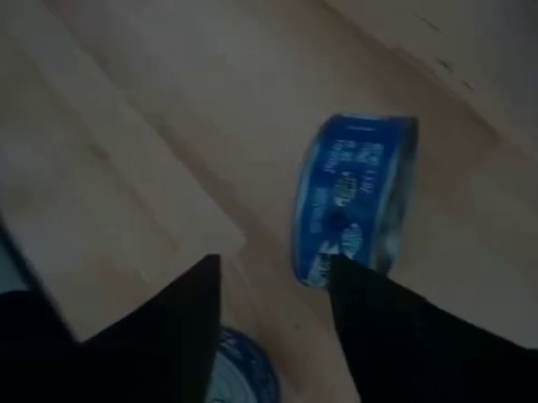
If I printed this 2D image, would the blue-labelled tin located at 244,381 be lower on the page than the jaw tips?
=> yes
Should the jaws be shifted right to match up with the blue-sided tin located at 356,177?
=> yes
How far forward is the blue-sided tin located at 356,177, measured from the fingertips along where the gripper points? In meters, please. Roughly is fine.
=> 0.03m
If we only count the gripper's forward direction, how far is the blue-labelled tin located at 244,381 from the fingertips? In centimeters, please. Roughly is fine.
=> 7cm
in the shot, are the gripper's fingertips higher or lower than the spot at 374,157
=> lower
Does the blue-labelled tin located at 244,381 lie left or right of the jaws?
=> left
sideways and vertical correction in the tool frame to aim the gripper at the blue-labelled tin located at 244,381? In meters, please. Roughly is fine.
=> left 0.01m, down 0.12m
